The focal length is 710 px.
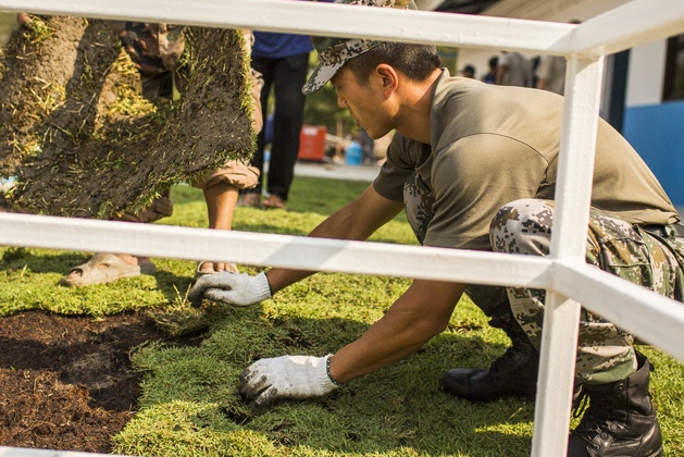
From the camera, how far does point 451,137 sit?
5.24 ft

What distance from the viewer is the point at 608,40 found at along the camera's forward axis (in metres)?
1.01

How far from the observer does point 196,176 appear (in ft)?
6.99

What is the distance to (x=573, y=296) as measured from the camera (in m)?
1.10

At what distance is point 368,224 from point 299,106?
8.71ft

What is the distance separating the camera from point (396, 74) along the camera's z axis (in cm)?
184

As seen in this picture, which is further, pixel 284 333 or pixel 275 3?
pixel 284 333

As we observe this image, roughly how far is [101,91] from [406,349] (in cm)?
164

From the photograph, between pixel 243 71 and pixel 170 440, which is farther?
pixel 243 71

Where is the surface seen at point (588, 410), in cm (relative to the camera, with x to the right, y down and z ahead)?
(59, 44, 173)

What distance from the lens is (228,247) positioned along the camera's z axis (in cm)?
107

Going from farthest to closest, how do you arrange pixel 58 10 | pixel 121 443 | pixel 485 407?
pixel 485 407 > pixel 121 443 > pixel 58 10

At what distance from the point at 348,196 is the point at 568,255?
567 centimetres

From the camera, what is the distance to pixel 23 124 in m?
2.50

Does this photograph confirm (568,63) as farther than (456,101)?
No

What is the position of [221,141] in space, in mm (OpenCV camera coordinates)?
(-362, -260, 2101)

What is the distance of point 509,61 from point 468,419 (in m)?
7.22

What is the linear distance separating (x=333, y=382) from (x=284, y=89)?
327cm

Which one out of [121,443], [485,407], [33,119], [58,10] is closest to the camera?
[58,10]

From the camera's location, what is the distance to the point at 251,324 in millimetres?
2230

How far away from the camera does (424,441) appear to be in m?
1.72

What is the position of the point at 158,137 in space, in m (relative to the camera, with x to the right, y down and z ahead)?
(-0.64, -0.32, 2.42)

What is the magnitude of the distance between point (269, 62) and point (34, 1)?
3.70m
